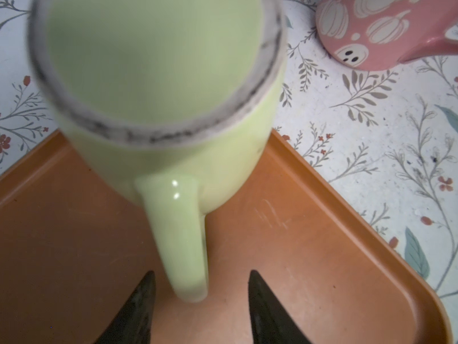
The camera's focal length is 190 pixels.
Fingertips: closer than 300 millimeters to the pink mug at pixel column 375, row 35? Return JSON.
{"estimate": true}

